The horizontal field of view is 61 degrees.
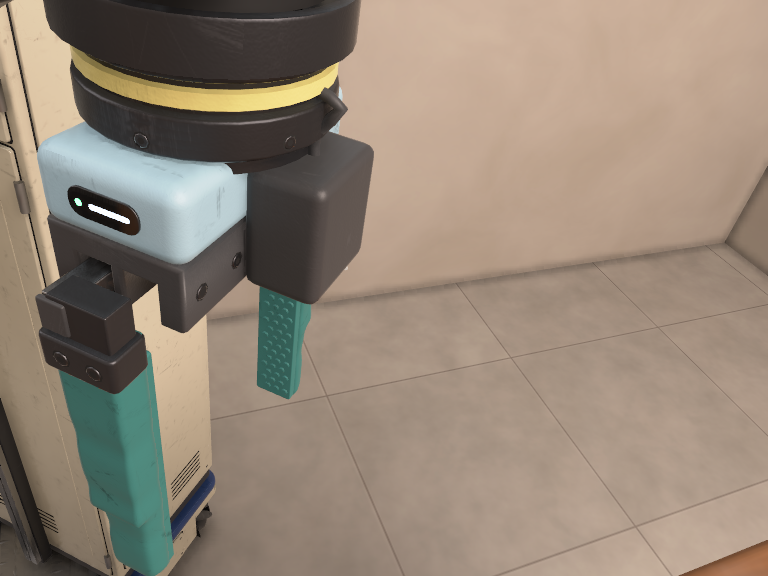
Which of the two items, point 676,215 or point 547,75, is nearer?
point 547,75

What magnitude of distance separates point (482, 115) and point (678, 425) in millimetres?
974

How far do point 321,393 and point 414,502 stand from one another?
0.370 m

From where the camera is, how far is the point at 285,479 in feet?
4.700

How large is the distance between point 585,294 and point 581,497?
0.810 m

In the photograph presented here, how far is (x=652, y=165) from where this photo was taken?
2.093m

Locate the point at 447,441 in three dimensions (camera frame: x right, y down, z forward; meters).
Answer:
(0.154, 0.373, 1.578)

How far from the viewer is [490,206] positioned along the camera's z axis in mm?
1932

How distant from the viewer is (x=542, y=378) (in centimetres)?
179.7

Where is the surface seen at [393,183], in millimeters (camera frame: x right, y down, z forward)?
(25, -280, 1741)

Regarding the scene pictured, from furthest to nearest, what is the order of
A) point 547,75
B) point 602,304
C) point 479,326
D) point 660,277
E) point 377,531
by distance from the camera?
point 660,277 > point 602,304 > point 479,326 > point 547,75 > point 377,531

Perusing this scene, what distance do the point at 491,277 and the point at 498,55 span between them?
29.78 inches

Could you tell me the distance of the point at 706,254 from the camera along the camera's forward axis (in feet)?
8.028

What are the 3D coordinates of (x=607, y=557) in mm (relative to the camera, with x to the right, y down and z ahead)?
(480, 578, 1394)

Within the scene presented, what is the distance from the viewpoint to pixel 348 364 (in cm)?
173.5

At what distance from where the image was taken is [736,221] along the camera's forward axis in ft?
8.124

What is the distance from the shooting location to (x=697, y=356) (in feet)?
6.452

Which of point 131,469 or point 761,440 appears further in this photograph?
point 761,440

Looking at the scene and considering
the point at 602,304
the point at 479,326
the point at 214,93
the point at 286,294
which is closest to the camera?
the point at 214,93

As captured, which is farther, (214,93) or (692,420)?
(692,420)

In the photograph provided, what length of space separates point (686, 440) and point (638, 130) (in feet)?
3.011

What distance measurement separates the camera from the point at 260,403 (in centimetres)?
158.9

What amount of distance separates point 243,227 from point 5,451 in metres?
0.882
